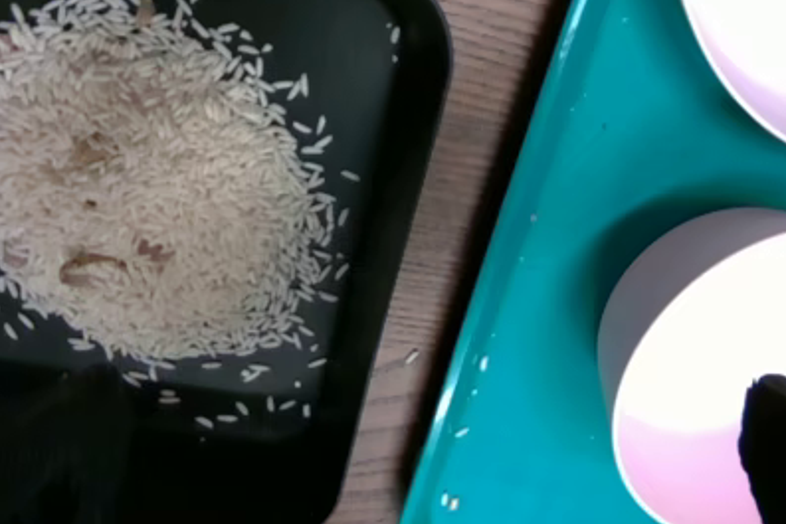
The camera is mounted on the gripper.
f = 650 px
Prompt: Along the approach axis only, how far from the fingertips to the teal tray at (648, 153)? Answer in cm.
Response: 13.2

Prompt: My fingers vs the teal tray: how far apart, left to right? Answer in cm. Use signs: + is right.
Response: 7.3

